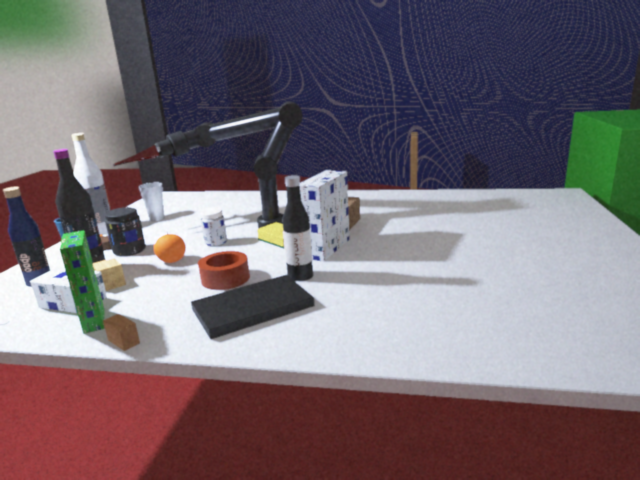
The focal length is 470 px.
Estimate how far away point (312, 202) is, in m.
1.091
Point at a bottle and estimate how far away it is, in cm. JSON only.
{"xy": [25, 238], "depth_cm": 106.1}
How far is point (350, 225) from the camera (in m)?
1.335
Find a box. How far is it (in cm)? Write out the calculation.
Pixel: (250, 305)
Opposite edges: (198, 320), (305, 290)
Span in the image = √((305 − 198)² + (320 − 290)²) = 111 px
Physical span ≈ 21.8 cm
Distance from the camera = focal length × physical span / span in the image = 470 × 21.8 / 111 = 92.3 cm
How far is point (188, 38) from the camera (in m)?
5.424
